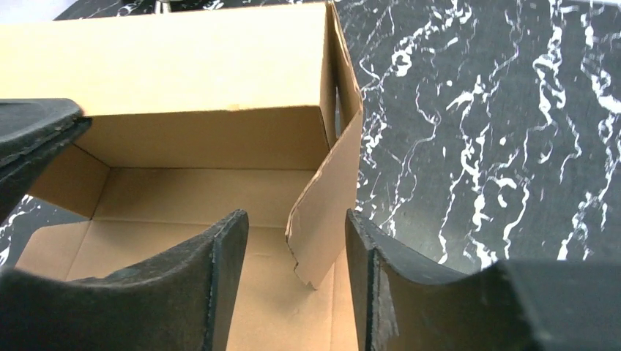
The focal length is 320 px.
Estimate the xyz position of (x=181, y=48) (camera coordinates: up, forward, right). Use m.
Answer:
(0.065, 0.157, -0.065)

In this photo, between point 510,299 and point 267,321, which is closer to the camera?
point 510,299

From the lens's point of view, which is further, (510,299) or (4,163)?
(4,163)

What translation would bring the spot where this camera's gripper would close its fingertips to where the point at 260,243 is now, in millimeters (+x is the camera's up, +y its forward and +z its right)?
(-41, 138, -38)

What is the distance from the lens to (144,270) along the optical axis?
76 millimetres

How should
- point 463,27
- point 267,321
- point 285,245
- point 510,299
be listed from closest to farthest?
point 510,299 < point 267,321 < point 285,245 < point 463,27

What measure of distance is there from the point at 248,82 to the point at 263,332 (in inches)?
7.84

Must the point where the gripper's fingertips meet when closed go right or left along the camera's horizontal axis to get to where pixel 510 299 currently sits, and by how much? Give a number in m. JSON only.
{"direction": "right", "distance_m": 0.030}

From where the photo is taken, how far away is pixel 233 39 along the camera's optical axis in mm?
154

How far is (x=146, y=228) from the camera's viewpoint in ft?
0.970

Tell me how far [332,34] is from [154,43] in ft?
0.299

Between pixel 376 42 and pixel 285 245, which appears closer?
pixel 285 245

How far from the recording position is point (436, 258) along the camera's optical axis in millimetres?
266

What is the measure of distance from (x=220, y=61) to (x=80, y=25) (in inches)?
3.59

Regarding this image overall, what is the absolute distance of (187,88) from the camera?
0.147m

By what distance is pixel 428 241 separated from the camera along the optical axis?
0.274 m

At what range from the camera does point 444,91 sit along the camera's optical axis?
354mm

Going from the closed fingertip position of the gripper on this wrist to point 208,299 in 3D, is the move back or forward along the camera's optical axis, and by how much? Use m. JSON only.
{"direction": "back", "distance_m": 0.058}

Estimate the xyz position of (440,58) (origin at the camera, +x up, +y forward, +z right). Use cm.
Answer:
(14.4, 37.9, 15.5)

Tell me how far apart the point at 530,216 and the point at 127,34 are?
32.7 centimetres

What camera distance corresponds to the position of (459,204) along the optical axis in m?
0.288

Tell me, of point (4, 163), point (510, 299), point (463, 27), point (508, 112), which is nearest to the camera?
point (510, 299)

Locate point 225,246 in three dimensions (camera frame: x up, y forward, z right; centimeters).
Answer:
(-2.3, 11.0, -3.0)

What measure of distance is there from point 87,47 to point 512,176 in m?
0.340

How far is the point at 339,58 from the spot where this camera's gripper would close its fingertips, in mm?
85

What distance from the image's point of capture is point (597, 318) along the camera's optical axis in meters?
0.030

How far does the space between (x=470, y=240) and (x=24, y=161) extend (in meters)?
0.301
